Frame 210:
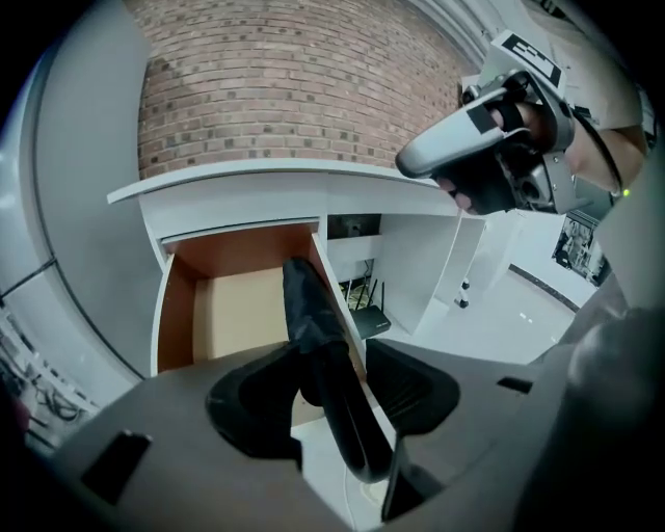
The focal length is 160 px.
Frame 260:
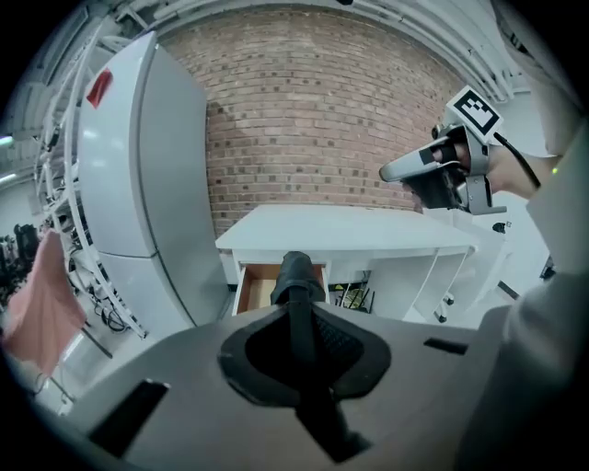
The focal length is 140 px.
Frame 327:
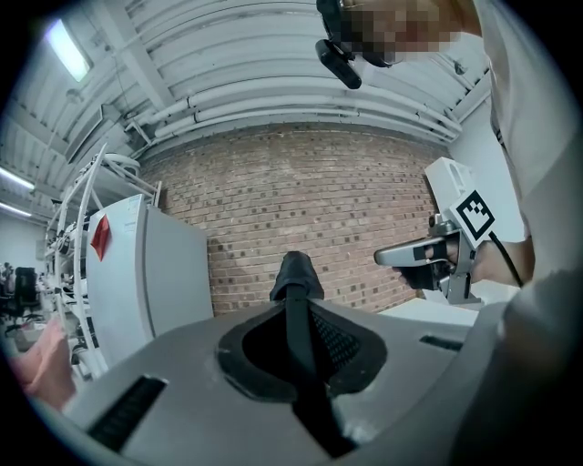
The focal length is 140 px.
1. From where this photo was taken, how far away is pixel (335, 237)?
0.963 m
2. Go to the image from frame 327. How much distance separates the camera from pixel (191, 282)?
0.619 m
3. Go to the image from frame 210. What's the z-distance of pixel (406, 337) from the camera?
0.789 m
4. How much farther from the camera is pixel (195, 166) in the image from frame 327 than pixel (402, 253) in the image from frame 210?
0.270 m
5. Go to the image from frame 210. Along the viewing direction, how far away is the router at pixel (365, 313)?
0.912 m
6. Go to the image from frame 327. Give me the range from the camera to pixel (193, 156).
1.062 m
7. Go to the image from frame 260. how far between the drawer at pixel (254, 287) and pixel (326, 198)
0.714 m
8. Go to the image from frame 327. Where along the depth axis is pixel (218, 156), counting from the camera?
1.065 m
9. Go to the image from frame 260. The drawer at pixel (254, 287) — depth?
0.536 m
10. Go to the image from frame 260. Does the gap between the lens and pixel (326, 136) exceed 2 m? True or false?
false
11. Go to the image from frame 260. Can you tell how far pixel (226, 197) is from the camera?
0.884 m
